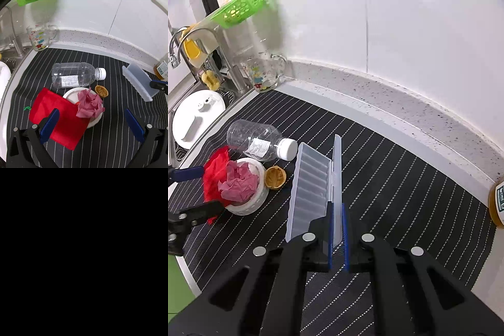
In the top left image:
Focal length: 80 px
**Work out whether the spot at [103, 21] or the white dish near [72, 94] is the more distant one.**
the spot at [103, 21]

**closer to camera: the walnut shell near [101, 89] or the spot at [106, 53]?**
the walnut shell near [101, 89]

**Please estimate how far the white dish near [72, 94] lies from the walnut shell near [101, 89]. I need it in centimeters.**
7.4cm

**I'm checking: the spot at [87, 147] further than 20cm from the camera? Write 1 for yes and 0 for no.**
0

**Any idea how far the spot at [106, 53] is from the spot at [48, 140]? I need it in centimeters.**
33.7cm

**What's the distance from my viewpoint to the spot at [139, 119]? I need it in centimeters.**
6.9cm

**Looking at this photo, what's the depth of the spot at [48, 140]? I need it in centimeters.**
13.1cm

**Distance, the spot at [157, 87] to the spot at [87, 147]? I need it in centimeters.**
20.6cm

